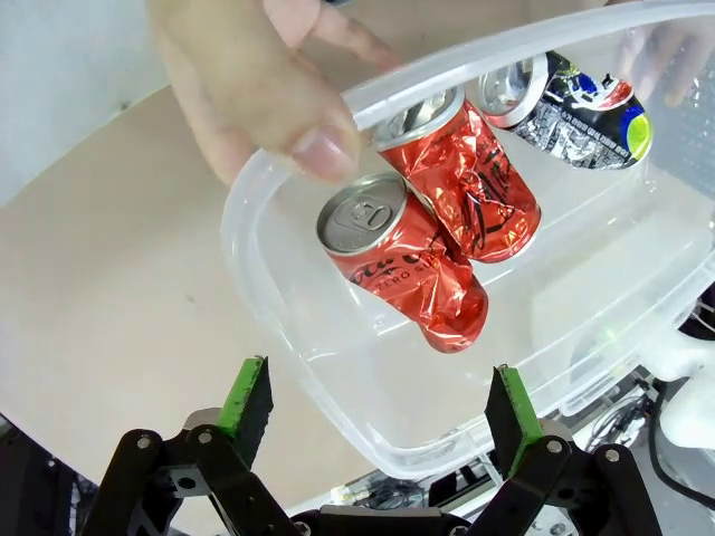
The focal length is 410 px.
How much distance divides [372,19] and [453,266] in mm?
207

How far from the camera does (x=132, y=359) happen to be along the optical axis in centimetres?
36.0

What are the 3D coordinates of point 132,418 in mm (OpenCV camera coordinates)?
(-260, 167, 397)

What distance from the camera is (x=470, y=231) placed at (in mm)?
194

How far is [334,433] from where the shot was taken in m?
0.52

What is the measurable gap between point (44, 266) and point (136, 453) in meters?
0.30

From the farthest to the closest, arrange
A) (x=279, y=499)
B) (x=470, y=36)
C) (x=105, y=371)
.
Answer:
(x=279, y=499)
(x=105, y=371)
(x=470, y=36)

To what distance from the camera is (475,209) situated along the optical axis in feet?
0.62

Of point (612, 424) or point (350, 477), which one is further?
point (612, 424)

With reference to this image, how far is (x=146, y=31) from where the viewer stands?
0.751 feet

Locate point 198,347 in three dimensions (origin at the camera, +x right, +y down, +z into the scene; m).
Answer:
(-0.158, 0.074, 0.378)

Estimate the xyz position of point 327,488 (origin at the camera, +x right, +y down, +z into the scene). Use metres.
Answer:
(-0.048, 0.347, 0.591)

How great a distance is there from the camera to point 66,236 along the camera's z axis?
280mm

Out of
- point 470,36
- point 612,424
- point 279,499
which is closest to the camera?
point 470,36

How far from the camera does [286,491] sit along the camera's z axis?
1.845 ft

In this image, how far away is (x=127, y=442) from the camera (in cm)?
8.8

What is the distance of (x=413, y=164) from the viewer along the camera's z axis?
0.573 ft

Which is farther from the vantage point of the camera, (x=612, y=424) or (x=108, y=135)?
(x=612, y=424)

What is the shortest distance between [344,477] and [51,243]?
20.71 inches

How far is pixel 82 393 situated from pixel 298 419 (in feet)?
0.86

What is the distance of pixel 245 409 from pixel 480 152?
0.494 ft

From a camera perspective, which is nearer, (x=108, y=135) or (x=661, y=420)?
(x=108, y=135)

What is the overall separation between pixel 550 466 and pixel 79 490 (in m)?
2.30
